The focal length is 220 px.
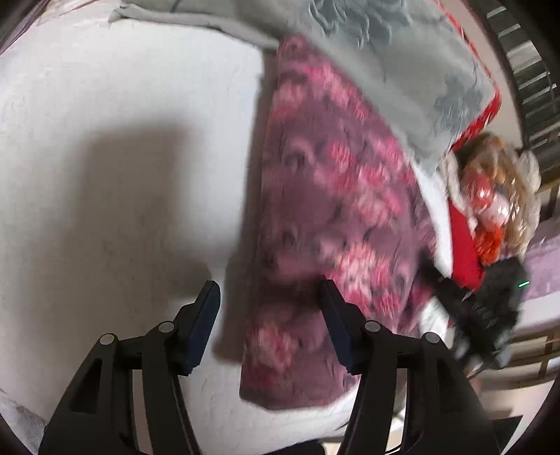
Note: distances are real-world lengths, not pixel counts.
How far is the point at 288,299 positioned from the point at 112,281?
113 millimetres

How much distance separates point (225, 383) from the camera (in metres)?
0.126

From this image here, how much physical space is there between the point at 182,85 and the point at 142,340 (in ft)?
0.692

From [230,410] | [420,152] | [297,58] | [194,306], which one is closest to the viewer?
[194,306]

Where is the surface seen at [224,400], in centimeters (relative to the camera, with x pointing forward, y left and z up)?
(12.1, 3.6, -12.6)

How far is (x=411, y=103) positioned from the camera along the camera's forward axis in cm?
25.4

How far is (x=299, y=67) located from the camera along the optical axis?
15.9 centimetres

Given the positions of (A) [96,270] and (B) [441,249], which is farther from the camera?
(B) [441,249]

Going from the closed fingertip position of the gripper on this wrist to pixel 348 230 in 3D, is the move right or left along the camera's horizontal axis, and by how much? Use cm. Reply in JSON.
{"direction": "right", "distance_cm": 5.0}

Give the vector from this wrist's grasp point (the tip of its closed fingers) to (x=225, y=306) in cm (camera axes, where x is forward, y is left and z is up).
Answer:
(0.9, 3.2, -1.7)

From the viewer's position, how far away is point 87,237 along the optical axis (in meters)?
0.105

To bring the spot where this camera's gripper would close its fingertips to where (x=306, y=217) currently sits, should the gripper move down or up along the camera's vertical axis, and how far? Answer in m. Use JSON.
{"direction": "up", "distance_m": 0.043}

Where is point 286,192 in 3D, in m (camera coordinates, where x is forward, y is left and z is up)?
(0.132, -0.009, 0.024)

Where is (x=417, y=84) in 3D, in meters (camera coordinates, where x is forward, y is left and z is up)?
(0.223, -0.227, 0.229)

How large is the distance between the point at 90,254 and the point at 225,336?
0.359 feet

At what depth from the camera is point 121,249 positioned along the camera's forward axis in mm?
116

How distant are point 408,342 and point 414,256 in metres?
0.131

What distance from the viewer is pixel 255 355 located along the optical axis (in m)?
0.112

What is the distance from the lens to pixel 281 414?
13.7 centimetres

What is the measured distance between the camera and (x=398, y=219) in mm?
161

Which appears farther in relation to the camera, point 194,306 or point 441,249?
point 441,249

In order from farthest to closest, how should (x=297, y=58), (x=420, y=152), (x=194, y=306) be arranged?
1. (x=420, y=152)
2. (x=297, y=58)
3. (x=194, y=306)

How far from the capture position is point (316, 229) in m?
0.127

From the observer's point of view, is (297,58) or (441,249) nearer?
(297,58)

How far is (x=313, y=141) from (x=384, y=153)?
87mm

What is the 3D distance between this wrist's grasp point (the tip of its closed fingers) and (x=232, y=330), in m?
0.045

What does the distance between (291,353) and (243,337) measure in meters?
0.043
